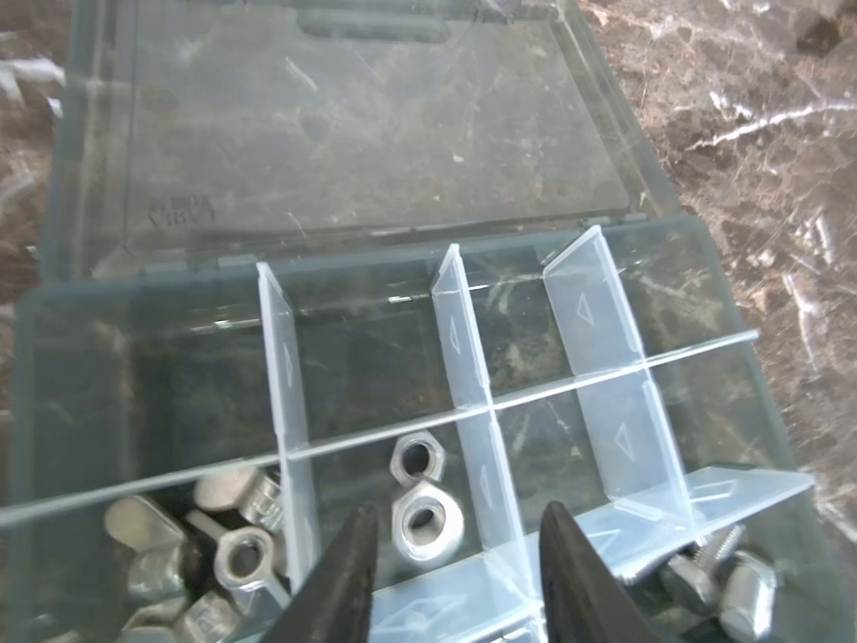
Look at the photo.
If the camera were rotated 180 degrees about its viewing axis, would the lid appear to the right of the gripper?
Answer: Yes
Which of the lid or the silver nut @ x=427, y=525 leaves more empty space between itself and the bottom of the image?
Answer: The lid
